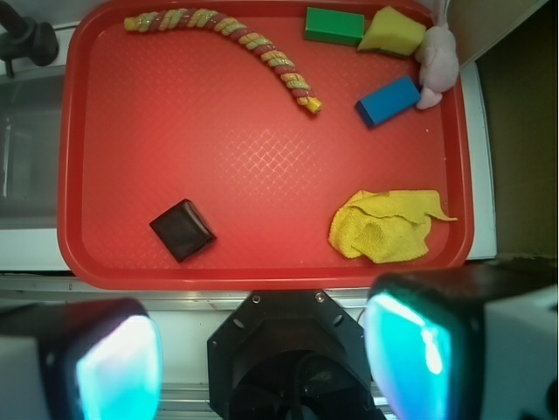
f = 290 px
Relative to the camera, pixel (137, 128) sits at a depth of 27.6 centimetres.
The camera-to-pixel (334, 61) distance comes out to 29.1 centimetres.
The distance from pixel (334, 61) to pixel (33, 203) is 33.6 centimetres.
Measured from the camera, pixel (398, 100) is 28.3 centimetres away.
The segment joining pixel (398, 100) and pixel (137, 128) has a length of 26.1 centimetres.
